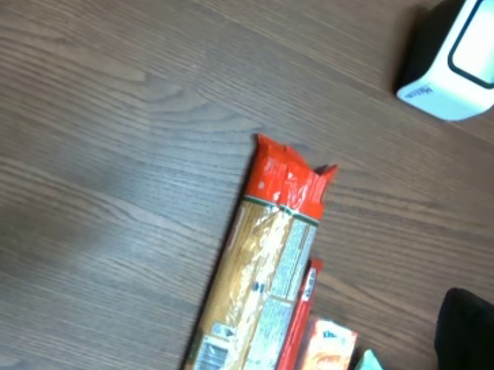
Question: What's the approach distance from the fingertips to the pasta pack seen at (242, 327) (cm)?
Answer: 22.7 centimetres

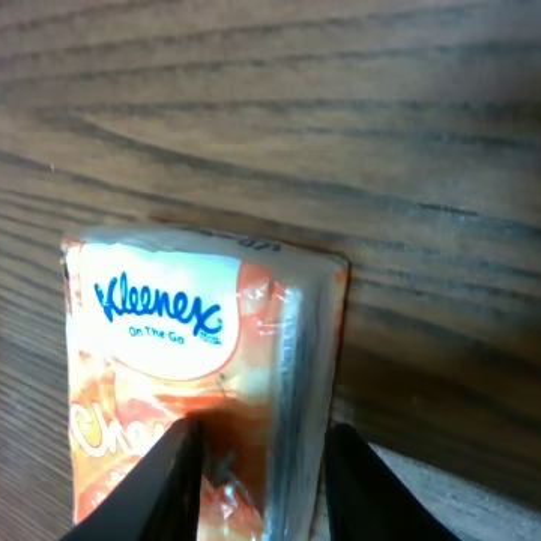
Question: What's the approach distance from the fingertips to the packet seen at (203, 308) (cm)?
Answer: 0.6 centimetres

